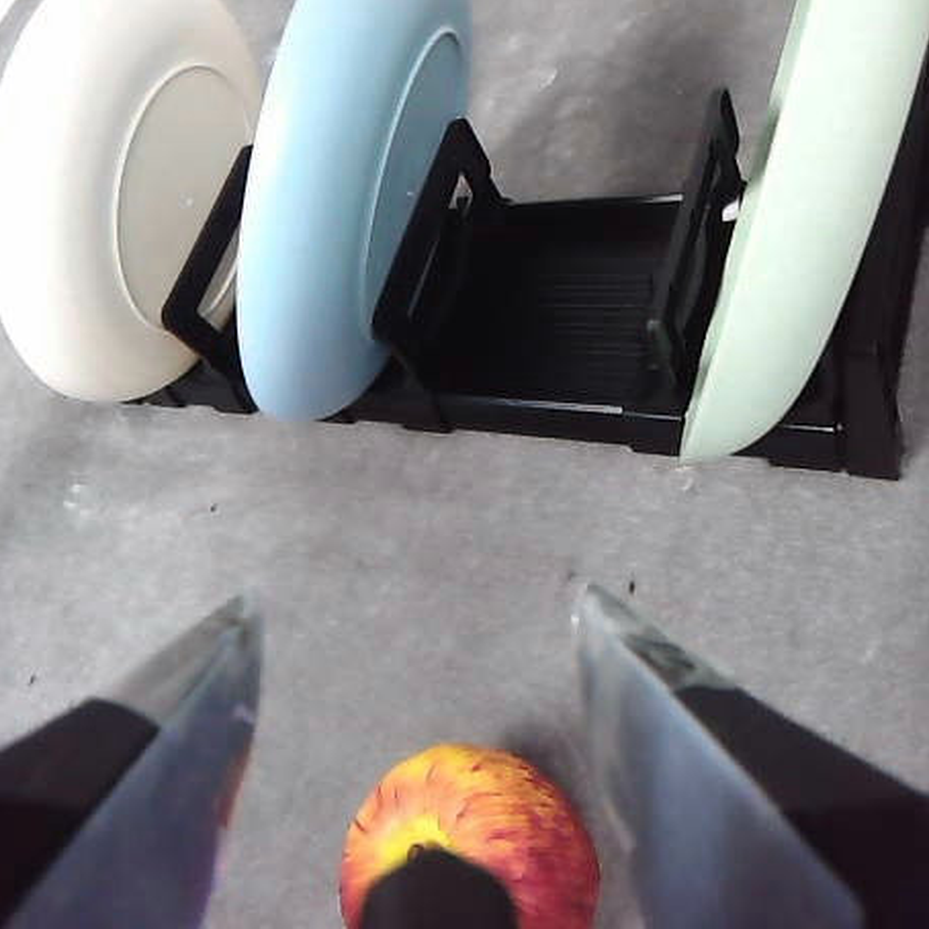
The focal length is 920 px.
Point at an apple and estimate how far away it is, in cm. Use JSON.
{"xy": [477, 805], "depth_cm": 25.8}
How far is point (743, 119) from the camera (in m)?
0.414
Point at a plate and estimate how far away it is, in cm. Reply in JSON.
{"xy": [123, 119], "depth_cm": 37.3}
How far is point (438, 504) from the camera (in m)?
0.389
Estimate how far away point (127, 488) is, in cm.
48.7
